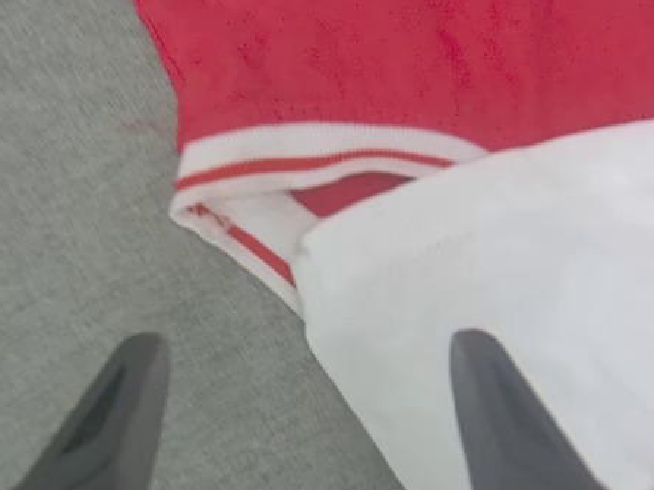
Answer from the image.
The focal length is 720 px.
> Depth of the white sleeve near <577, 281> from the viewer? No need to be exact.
0.18 metres
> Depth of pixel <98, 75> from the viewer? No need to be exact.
0.20 metres
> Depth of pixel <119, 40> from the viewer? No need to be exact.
0.20 metres
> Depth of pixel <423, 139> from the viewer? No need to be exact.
0.19 metres
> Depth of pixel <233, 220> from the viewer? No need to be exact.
0.19 metres
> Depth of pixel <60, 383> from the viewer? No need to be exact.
0.19 metres
